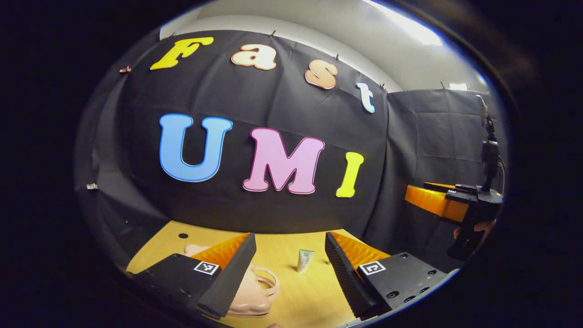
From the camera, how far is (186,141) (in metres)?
0.483

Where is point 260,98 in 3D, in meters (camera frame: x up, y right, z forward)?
(0.329, -0.130, 0.546)

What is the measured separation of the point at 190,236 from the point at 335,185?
0.813m

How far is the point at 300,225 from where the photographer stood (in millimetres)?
738

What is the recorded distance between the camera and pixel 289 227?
723mm

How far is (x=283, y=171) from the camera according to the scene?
0.645 metres

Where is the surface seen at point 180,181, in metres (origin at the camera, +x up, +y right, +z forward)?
(-0.074, -0.496, 0.513)

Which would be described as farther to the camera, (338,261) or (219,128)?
(219,128)

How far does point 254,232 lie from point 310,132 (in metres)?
0.640

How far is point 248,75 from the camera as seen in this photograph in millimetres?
507

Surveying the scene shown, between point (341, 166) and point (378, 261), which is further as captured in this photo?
point (341, 166)

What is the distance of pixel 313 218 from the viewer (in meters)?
0.750

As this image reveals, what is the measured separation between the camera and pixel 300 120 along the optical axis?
0.628 metres

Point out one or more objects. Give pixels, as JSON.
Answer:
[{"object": "wooden bench", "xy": [291, 298]}, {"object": "pink suitcase", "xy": [253, 291]}]

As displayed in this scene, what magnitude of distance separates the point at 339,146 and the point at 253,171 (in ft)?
1.477

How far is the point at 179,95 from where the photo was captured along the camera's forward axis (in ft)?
1.399

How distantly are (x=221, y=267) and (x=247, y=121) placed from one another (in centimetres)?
57.9

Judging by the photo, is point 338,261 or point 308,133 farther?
point 308,133
